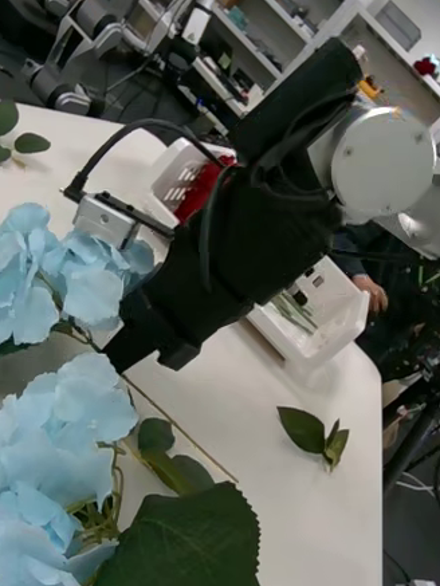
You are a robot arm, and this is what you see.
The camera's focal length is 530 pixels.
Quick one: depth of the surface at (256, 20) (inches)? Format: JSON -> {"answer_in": 220.6}
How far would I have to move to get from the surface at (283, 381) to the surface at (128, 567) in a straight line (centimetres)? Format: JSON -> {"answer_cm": 50.6}
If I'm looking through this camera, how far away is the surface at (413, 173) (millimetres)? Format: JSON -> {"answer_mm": 336}
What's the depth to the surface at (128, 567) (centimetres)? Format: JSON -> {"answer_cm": 21.9}
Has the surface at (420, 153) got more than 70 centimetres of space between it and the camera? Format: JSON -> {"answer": false}
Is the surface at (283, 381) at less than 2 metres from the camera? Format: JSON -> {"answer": true}
